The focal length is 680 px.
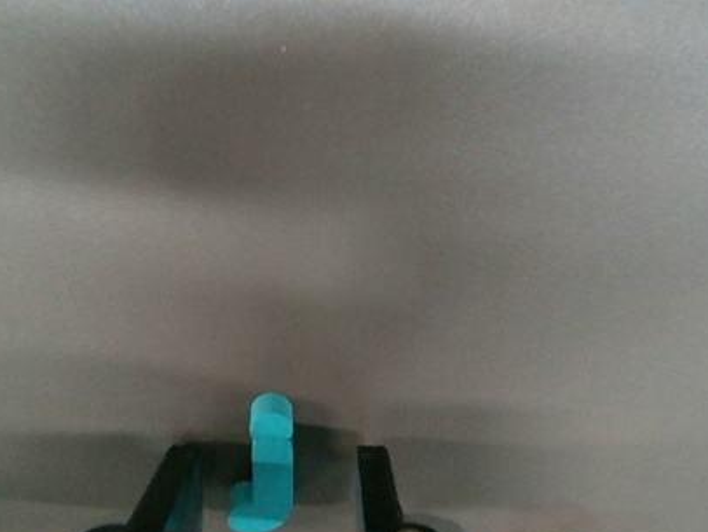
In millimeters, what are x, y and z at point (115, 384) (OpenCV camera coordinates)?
(-54, 27, 150)

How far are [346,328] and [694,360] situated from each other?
0.083m

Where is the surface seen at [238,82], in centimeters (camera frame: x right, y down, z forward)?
(-2.3, -3.6, 12.9)

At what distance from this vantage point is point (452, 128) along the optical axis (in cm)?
13.7

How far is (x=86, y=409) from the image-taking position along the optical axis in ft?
0.498

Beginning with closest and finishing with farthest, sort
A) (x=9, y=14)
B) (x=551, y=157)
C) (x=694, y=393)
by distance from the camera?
(x=9, y=14) < (x=551, y=157) < (x=694, y=393)

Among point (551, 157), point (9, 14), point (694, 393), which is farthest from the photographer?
point (694, 393)

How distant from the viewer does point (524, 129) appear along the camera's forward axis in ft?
0.457

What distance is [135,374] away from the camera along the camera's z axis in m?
0.150

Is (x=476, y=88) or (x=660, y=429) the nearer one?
(x=476, y=88)

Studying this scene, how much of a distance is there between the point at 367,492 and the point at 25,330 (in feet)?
0.264

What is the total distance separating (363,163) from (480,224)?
0.094 ft

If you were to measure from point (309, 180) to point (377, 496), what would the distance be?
0.065 meters

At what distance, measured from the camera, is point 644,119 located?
0.141m

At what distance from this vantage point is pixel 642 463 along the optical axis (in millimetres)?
174

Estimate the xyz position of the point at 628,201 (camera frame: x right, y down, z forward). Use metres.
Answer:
(0.059, -0.014, 0.147)

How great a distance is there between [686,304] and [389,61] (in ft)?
0.290

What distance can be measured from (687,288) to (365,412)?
0.258 ft

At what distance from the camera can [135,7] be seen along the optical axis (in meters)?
0.122

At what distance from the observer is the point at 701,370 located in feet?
0.543

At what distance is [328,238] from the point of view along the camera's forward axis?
14.3 cm

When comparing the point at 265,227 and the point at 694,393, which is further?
the point at 694,393

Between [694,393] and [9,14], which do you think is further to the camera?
[694,393]
